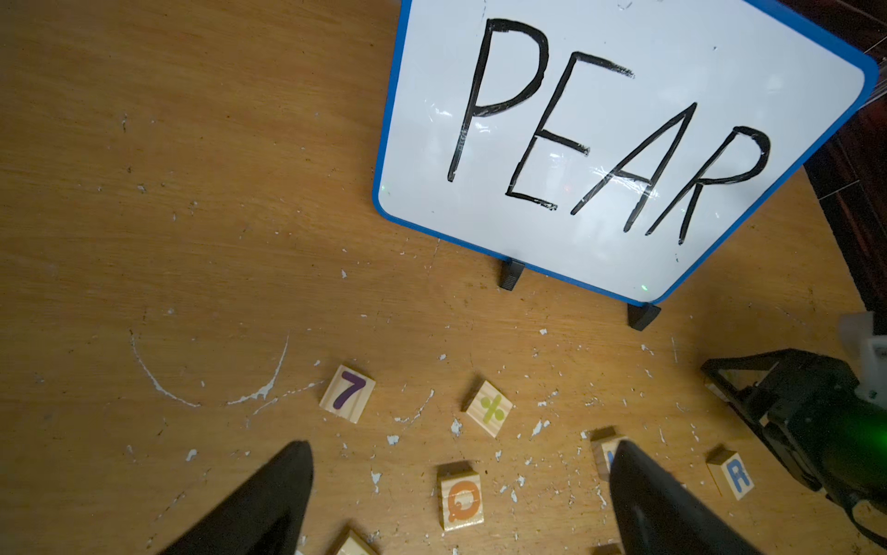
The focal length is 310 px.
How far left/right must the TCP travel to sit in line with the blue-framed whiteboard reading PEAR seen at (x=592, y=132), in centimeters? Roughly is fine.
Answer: 10 cm right
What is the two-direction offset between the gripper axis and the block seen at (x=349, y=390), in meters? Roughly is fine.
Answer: 0.07 m left; 0.08 m down
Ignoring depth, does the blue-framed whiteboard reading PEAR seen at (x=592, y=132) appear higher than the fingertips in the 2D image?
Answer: yes
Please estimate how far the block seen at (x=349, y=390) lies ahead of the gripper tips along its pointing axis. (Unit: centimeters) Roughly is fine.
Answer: 10 cm
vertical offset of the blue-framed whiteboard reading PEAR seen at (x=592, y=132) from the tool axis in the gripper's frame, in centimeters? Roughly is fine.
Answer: 7 cm up
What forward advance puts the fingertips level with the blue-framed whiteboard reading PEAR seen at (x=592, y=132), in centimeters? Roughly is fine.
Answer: 18 cm
